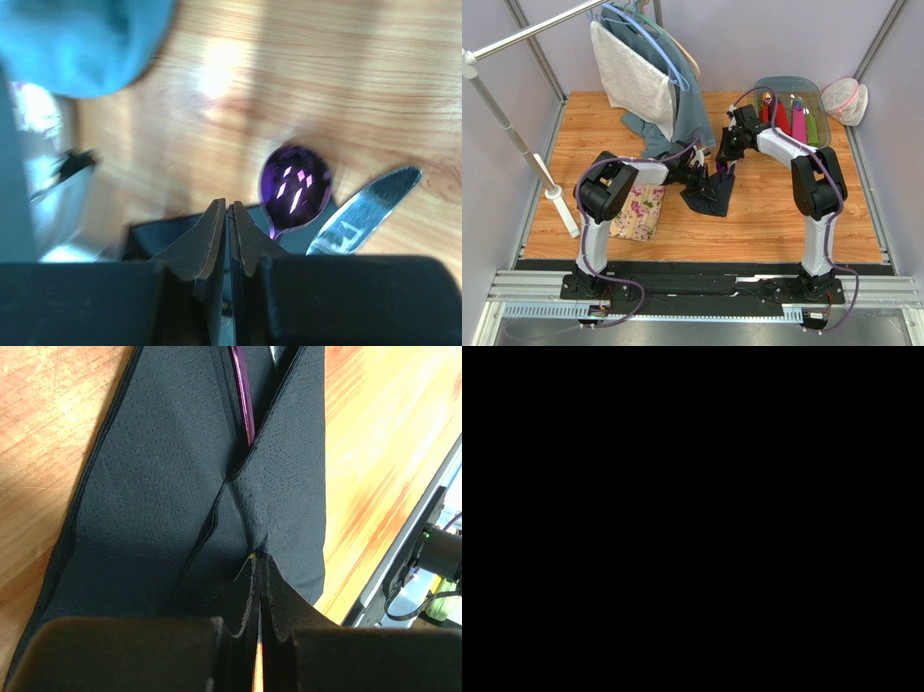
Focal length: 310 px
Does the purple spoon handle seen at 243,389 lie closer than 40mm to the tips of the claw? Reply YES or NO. NO
